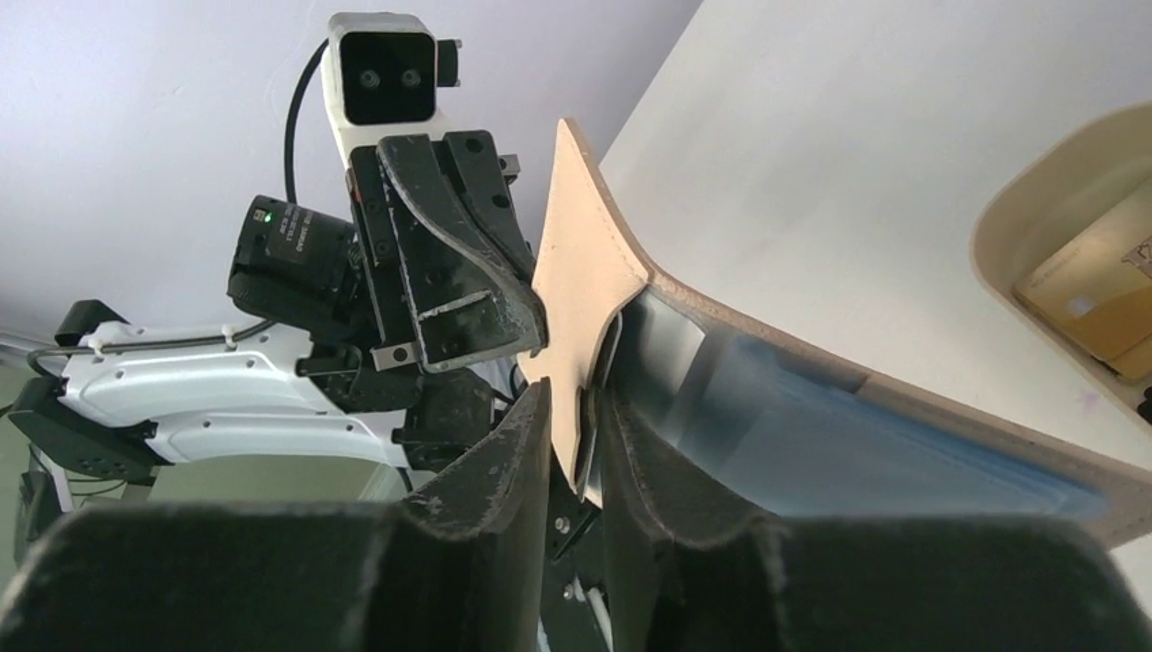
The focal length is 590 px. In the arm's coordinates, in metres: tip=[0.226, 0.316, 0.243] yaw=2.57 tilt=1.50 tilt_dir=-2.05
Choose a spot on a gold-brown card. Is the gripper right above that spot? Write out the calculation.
Gold-brown card: at (1088, 291)
Spot straight below the gripper: (974, 524)
Gap right in the image ≈ 0.080 m
Gap up in the image ≈ 0.087 m
Image right, in the arm's axes = (cos(yaw), sin(yaw)) = (cos(2.57), sin(2.57)) = (-0.841, 0.541)
Image up, in the arm's axes = (-sin(yaw), cos(yaw)) = (-0.541, -0.841)
Move = gap right · image right + gap up · image up = 0.080 · (-0.841, 0.541) + 0.087 · (-0.541, -0.841) = (-0.114, -0.030) m
New position = tip + move = (0.226, 0.316) + (-0.114, -0.030) = (0.112, 0.286) m
Length of the move = √((-0.114)² + (-0.030)²) = 0.118 m
Lined up (within 0.02 m)? 0.118 ≥ 0.02, so no
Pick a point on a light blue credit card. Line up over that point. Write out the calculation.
Light blue credit card: at (870, 435)
Spot straight below the gripper: (974, 524)
Gap right in the image ≈ 0.054 m, after correcting for the viewing angle (in raw pixels, the point is left of the landing spot)
Gap up in the image ≈ -0.020 m, after correcting for the viewing angle (in raw pixels, the point is above the landing spot)
Image right, in the arm's axes = (cos(yaw), sin(yaw)) = (cos(2.57), sin(2.57)) = (-0.841, 0.541)
Image up, in the arm's axes = (-sin(yaw), cos(yaw)) = (-0.541, -0.841)
Move = gap right · image right + gap up · image up = 0.054 · (-0.841, 0.541) + (-0.020) · (-0.541, -0.841) = (-0.035, 0.046) m
New position = tip + move = (0.226, 0.316) + (-0.035, 0.046) = (0.191, 0.362) m
Length of the move = √((-0.035)² + 0.046²) = 0.058 m
Lined up before the move (within 0.02 m)? 0.058 ≥ 0.02, so no
